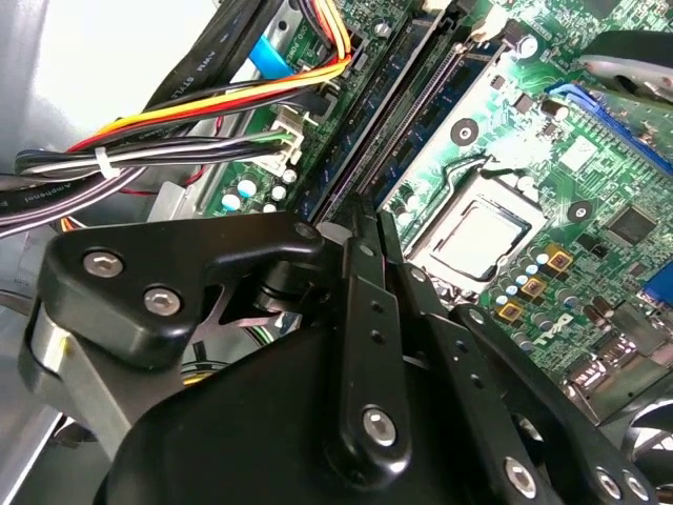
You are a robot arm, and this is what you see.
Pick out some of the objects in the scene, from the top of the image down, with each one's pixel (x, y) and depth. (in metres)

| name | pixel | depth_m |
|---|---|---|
| yellow wire | [328, 15] | 0.119 |
| blue RAM stick | [573, 93] | 0.158 |
| white power connector | [287, 120] | 0.153 |
| black cable bundle | [26, 159] | 0.117 |
| white cable tie | [108, 172] | 0.120 |
| green motherboard | [608, 229] | 0.207 |

